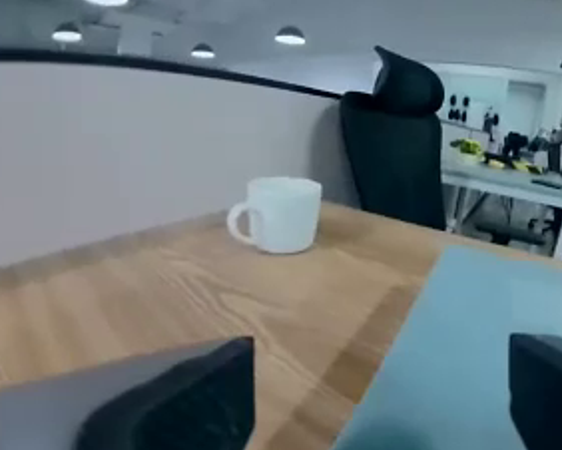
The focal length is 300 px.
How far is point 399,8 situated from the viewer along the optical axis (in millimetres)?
3799

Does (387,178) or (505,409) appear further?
(387,178)

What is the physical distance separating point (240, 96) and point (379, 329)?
1.459ft

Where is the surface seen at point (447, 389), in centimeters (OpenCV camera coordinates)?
(7.7, 8.6, 12.7)

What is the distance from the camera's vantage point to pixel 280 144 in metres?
0.62

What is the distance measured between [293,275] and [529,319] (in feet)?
0.82

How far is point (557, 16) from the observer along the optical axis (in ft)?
7.80

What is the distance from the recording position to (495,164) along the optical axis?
1.47 meters

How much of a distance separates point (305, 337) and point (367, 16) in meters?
5.43

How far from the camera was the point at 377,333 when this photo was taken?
25.4 centimetres

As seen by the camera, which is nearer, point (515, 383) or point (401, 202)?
point (515, 383)

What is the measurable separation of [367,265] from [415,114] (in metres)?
0.62

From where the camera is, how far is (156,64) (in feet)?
1.34

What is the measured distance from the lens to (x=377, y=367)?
216mm

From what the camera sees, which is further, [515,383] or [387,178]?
[387,178]

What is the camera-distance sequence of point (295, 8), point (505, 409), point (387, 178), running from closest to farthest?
point (505, 409) → point (387, 178) → point (295, 8)

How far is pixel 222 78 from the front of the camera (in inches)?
19.10

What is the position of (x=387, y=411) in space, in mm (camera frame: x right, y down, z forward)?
(43, 88, 123)

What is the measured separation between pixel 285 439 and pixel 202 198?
42.3cm

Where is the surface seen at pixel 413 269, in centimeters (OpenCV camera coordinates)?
(16.7, 6.2, 36.0)

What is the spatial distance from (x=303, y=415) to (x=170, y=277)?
0.22 m

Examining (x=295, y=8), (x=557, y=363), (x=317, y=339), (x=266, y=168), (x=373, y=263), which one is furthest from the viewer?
(x=295, y=8)

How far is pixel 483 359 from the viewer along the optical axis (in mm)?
138
